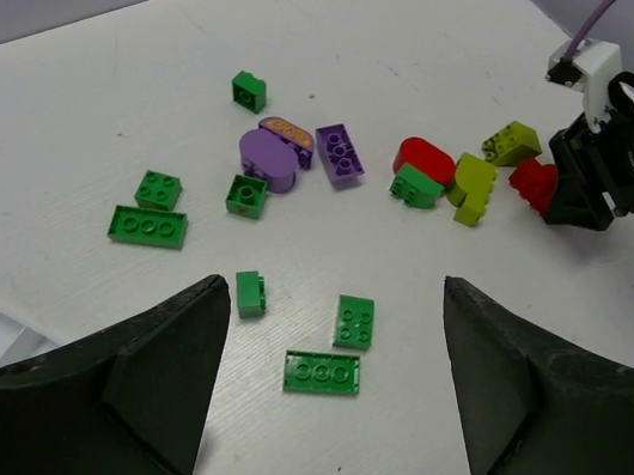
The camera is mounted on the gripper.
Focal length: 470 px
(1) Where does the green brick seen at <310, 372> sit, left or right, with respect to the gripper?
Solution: Left
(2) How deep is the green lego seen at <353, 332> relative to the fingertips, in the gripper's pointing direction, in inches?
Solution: Roughly 4.4 inches
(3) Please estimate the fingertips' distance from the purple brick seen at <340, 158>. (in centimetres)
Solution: Roughly 34.6 centimetres
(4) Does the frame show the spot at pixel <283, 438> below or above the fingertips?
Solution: Below
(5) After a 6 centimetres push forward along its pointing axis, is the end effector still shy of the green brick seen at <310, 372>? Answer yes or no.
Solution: Yes
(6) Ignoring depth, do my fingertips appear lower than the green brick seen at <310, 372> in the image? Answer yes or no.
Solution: No
